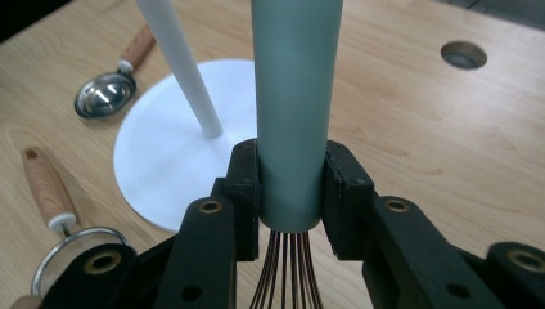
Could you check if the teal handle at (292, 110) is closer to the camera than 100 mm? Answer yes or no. Yes
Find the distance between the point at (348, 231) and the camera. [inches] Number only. 3.1
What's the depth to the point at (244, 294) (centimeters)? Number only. 21.9
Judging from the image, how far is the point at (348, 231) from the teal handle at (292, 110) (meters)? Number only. 0.038
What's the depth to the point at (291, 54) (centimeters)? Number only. 7.1
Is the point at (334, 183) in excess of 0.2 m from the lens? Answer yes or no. No
